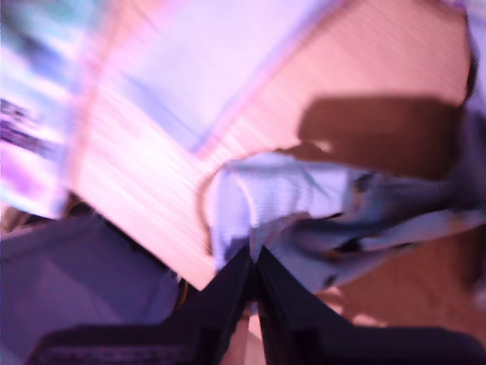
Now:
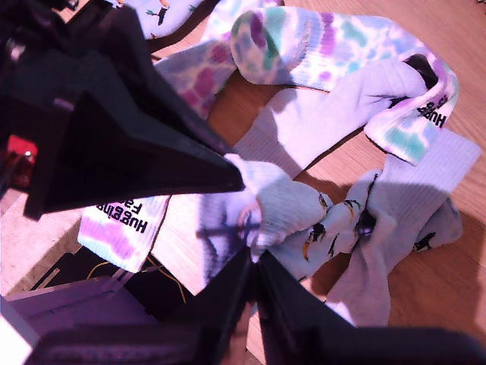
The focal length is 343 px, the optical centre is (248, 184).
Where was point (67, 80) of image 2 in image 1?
out of view
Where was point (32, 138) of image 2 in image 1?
moved
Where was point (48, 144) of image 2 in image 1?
moved
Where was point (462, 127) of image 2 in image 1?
out of view
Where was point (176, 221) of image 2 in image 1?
[101, 138]
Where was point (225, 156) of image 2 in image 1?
moved
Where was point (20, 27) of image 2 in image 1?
moved
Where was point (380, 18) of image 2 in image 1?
out of view
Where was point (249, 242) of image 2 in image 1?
moved
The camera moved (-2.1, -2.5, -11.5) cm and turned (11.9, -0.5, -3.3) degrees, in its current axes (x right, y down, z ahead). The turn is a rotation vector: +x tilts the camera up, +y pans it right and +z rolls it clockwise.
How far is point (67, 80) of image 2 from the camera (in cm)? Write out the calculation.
In image 1: out of view, so can't triangulate
Depth by eye ≈ 10.5 cm
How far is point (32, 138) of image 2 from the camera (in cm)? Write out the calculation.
In image 1: it moved, so can't triangulate
Depth by eye ≈ 9.9 cm
